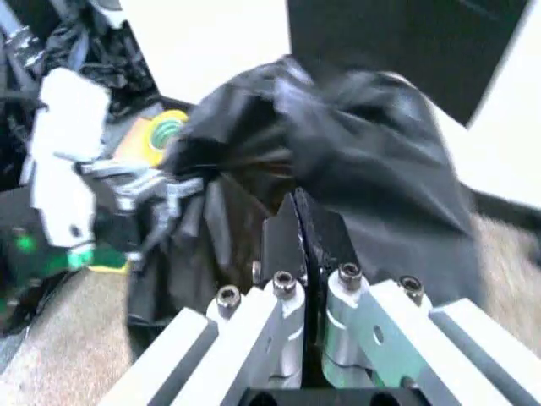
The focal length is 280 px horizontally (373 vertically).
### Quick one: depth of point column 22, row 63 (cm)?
around 86.9 cm

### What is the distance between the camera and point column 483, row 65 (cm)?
around 34.4 cm

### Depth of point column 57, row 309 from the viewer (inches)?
around 24.1 in

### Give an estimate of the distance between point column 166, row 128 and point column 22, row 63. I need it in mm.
around 580 mm

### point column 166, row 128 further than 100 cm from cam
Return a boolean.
false

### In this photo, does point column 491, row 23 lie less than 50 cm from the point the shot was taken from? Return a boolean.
true

